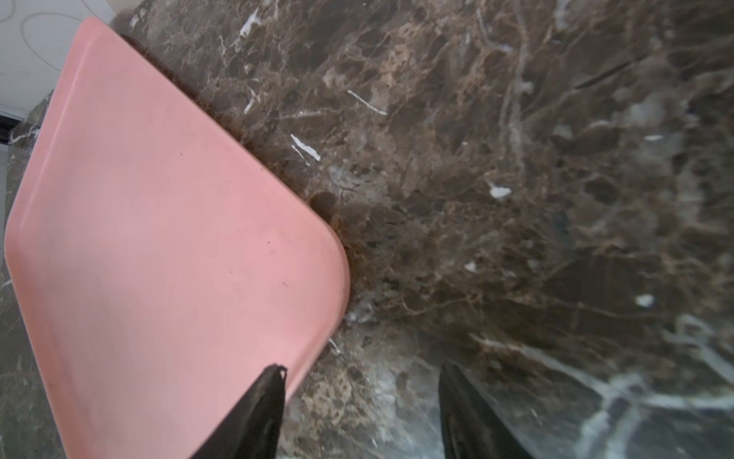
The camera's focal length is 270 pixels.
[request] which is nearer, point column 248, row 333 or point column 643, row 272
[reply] point column 643, row 272
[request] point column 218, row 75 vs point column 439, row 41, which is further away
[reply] point column 218, row 75
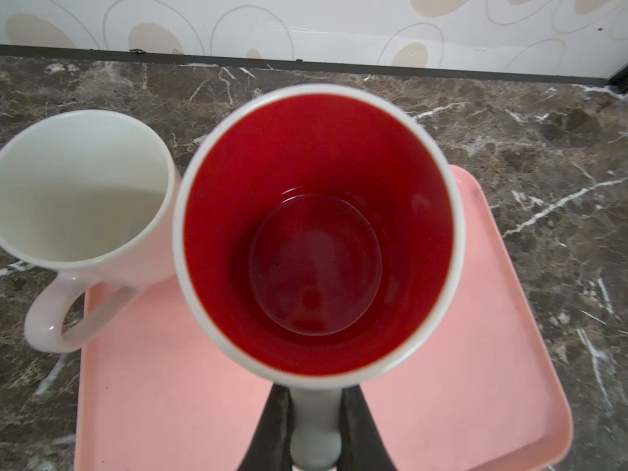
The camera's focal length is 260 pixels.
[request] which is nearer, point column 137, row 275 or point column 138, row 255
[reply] point column 138, row 255
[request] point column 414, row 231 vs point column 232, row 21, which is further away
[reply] point column 232, row 21
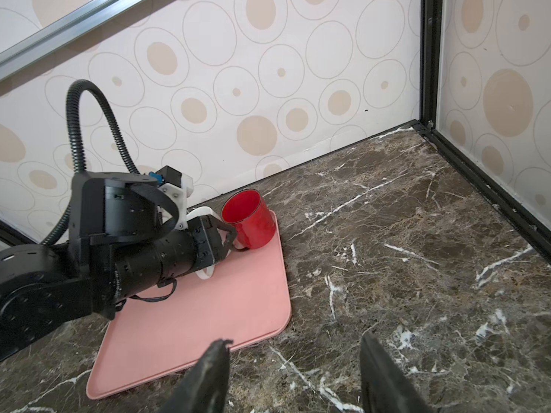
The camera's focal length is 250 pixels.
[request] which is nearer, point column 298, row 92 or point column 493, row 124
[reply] point column 493, row 124
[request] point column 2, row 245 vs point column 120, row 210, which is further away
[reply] point column 2, row 245
